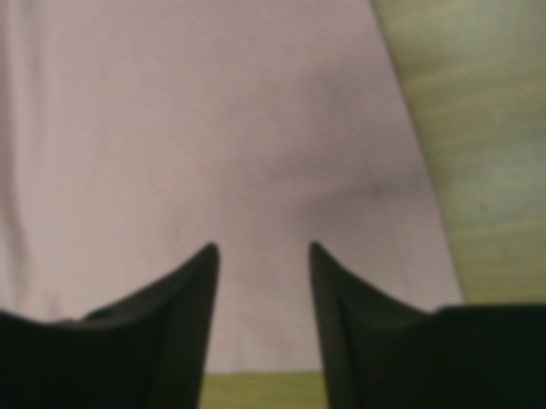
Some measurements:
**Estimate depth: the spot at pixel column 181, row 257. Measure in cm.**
24.6 centimetres.

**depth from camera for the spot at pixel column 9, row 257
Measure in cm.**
The camera is 32.5 centimetres from the spot at pixel column 9, row 257.

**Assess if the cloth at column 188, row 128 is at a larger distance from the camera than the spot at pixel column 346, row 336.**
yes

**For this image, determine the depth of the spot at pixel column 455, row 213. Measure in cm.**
17.1 centimetres from the camera.

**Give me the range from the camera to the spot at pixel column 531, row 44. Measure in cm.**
Depth: 13.8 centimetres.

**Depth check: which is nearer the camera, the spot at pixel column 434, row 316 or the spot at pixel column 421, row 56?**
Should be the spot at pixel column 434, row 316.

